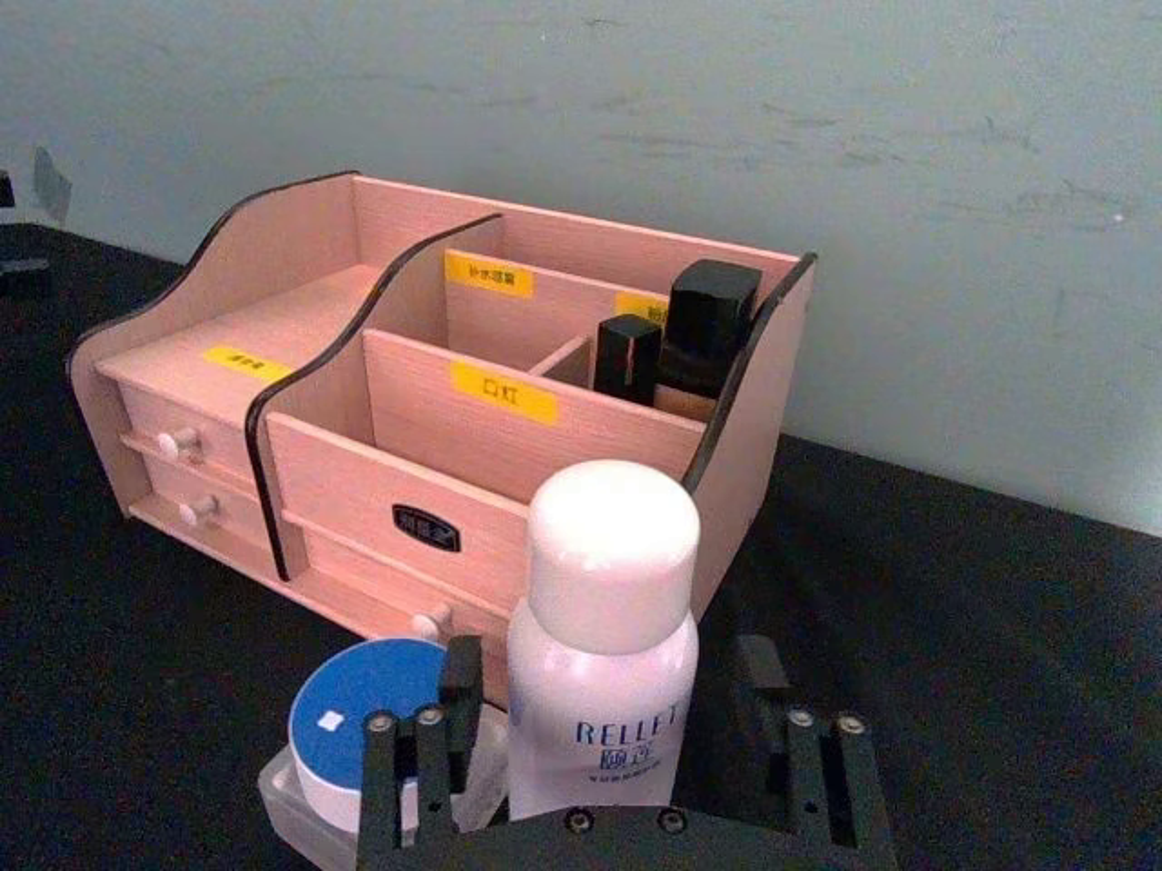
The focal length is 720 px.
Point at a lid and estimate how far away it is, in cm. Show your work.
Position in the image: (610, 521)
Edge pixels: (531, 557), (694, 557)
Apparent span = 694 − 531 = 163 px
Actual span ≈ 3.2 cm
Depth = focal length × actual span ÷ apparent span = 720 × 3.2 ÷ 163 = 14.1 cm
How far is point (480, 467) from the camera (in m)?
0.311
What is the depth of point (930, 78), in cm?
34.6
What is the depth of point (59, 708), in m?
0.265
